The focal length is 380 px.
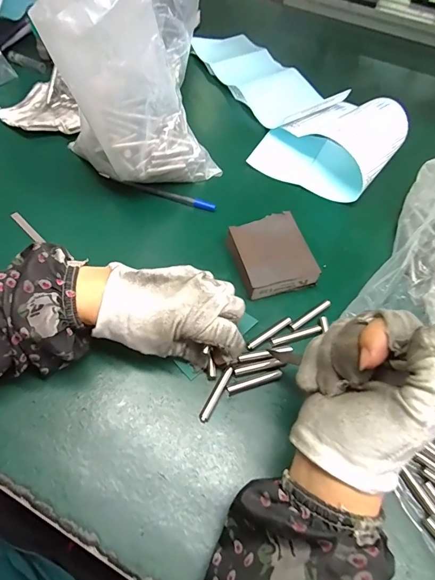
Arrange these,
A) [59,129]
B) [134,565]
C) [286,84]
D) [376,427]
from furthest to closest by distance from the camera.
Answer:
[286,84] > [59,129] > [134,565] > [376,427]

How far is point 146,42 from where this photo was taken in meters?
0.308

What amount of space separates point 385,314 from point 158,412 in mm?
189

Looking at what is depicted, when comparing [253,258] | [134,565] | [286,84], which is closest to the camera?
[134,565]

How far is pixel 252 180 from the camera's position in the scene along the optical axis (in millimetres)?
460

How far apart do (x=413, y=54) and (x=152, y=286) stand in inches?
28.16

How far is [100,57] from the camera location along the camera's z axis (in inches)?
10.86

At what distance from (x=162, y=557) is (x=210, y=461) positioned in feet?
0.221

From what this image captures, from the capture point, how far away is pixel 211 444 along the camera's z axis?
293 mm

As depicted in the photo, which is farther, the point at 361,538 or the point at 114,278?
the point at 114,278

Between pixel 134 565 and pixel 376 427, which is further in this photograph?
pixel 134 565

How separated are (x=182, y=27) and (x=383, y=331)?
0.426 metres

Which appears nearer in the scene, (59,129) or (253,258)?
(253,258)

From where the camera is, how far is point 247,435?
0.974 ft

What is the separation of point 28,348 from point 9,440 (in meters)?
0.073

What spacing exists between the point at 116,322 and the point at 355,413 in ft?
0.565

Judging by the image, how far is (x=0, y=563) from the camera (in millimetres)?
300

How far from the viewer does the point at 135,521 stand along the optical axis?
261mm

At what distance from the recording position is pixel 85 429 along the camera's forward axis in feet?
0.966

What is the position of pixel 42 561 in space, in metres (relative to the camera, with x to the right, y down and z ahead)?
(-0.161, 0.250, 0.351)

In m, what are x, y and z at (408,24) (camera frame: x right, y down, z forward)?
(0.341, -0.474, 0.679)

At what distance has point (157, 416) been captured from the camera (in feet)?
0.992

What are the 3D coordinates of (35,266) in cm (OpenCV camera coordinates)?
(-13.1, -1.7, 27.3)
